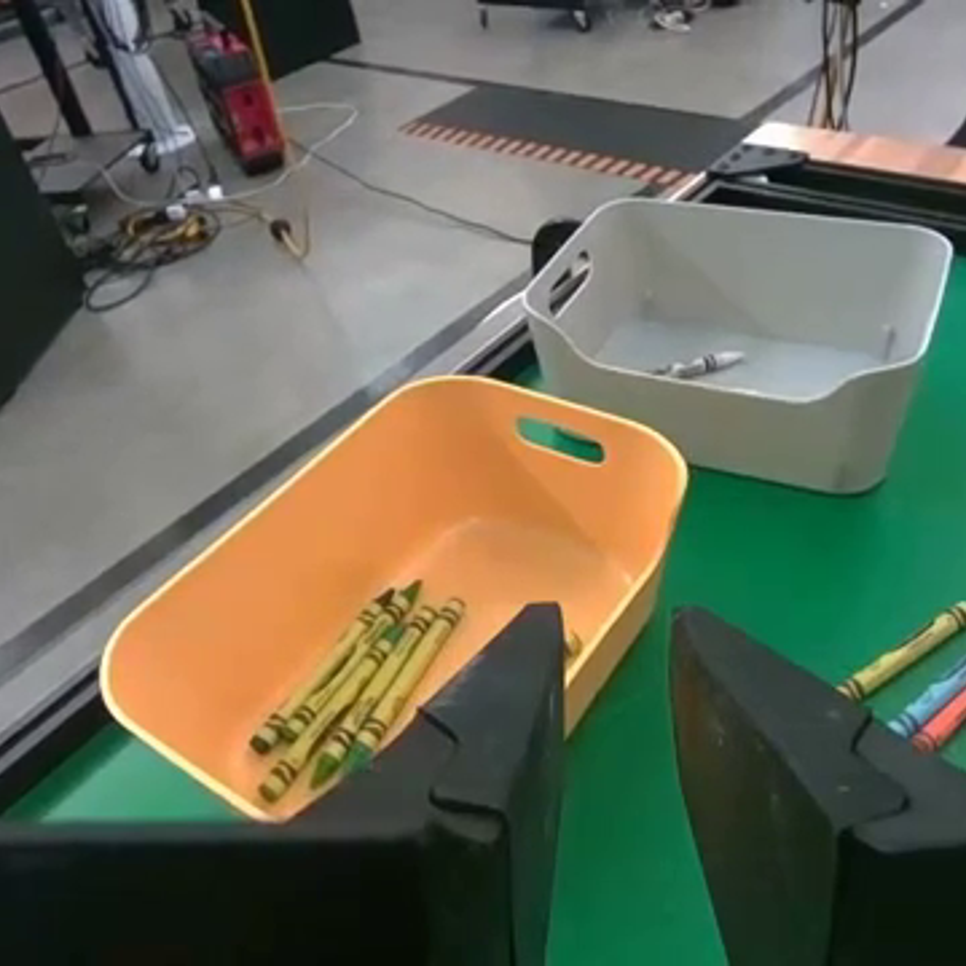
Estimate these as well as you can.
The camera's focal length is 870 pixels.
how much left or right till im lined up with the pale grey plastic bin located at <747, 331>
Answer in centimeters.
Around 11.5 cm to the right.
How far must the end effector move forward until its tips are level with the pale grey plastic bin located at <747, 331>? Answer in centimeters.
Looks like 43.4 cm.
